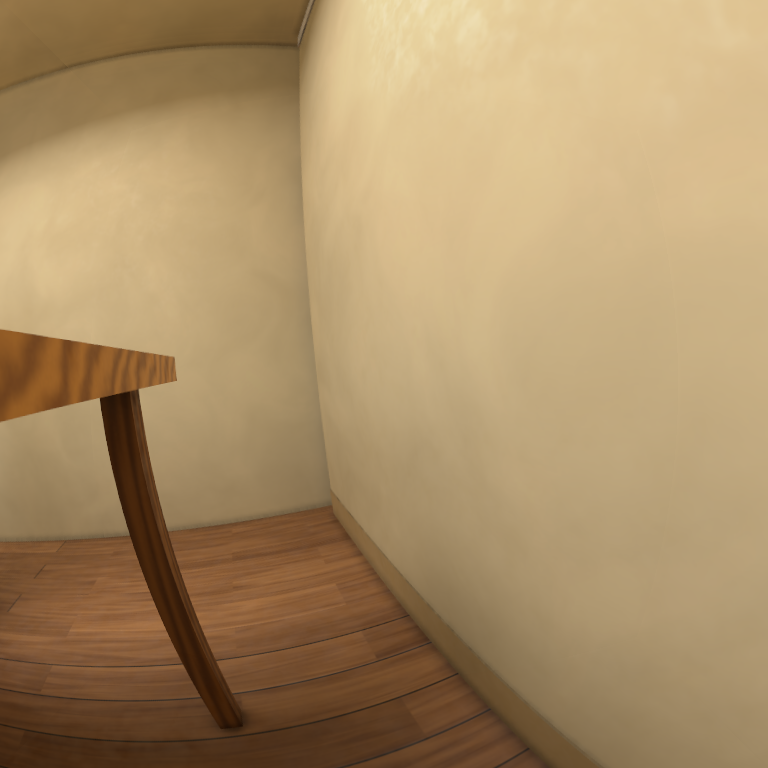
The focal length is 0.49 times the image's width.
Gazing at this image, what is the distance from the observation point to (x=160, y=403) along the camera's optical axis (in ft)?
4.722

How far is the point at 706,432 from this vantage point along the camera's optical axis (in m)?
0.221

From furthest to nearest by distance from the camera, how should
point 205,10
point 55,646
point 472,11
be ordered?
point 205,10 → point 55,646 → point 472,11

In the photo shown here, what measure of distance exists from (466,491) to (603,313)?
37.3 cm

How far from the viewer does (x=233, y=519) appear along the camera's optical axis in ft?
5.165

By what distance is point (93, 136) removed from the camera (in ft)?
3.886

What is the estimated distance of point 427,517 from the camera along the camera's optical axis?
28.85 inches

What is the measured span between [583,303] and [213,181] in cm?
174.5

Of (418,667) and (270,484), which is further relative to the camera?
(270,484)

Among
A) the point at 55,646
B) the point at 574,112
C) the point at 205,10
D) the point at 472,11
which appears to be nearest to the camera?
the point at 574,112

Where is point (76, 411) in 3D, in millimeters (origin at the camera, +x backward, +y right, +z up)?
(-1282, -1380, -123)

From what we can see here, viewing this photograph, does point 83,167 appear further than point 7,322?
Yes

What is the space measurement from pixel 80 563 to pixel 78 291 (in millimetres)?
1185

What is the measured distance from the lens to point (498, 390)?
0.483 metres

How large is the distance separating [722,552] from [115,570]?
5.545 ft

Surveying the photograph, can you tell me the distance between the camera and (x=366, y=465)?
1081 millimetres

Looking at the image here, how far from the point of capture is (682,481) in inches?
9.54

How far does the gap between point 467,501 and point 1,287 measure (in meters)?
2.133

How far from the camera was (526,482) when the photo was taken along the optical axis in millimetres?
445

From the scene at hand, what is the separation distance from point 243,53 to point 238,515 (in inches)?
97.93

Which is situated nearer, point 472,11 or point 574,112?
point 574,112

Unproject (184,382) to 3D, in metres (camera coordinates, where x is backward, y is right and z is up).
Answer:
(-1.478, -0.871, 0.007)

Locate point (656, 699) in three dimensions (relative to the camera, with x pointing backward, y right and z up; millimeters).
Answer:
(-224, 297, -344)
